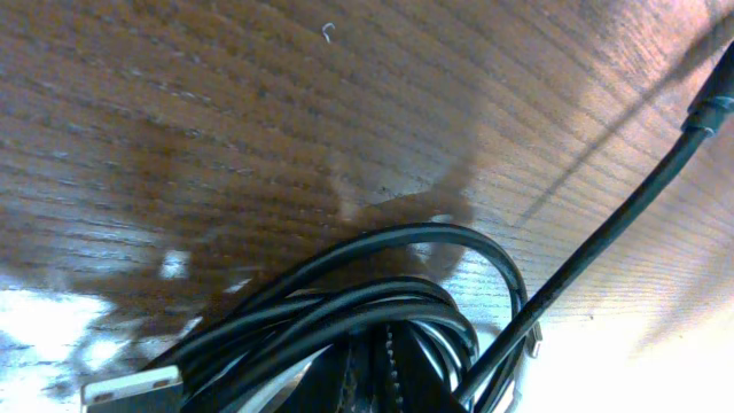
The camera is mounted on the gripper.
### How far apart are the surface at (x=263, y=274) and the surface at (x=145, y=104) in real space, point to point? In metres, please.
~0.040 m

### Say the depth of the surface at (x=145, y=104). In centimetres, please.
~4.8 cm

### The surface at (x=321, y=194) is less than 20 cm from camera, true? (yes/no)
yes

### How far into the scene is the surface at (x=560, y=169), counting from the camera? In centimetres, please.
~9.8 cm

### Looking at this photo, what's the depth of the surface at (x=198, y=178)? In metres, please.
~0.057 m

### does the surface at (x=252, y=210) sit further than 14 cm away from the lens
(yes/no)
no

